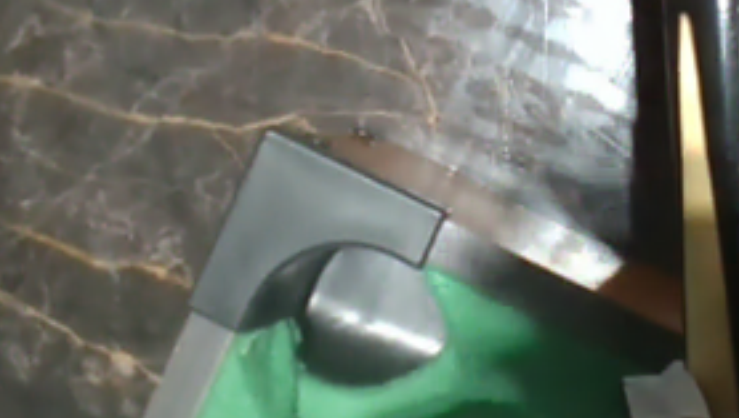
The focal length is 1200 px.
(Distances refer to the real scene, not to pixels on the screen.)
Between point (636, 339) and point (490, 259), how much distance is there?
0.031 meters

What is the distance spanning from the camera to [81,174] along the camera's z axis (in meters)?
0.320

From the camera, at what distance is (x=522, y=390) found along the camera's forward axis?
9.23 inches

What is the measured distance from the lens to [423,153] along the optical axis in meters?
0.301

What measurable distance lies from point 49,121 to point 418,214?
0.431 feet

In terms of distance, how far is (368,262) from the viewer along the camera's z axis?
282 mm

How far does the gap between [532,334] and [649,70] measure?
9.1cm

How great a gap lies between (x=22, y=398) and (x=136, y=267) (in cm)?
4.6

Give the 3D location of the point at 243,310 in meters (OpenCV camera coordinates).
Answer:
(-0.024, 0.019, 0.237)

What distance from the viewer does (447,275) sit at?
0.229m

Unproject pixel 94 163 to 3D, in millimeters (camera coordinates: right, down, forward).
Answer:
(-69, -12, 319)

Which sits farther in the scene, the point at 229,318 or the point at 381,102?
the point at 381,102

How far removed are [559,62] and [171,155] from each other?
101 mm

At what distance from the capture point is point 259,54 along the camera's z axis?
30.8 centimetres

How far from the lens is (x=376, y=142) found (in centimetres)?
30.3

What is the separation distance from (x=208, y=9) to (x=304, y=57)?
0.027 m

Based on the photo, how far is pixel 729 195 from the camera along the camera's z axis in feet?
0.545

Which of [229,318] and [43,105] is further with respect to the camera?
[43,105]

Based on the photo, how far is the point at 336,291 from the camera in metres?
0.282

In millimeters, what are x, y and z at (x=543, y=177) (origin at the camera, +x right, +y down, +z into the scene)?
(43, -8, 295)
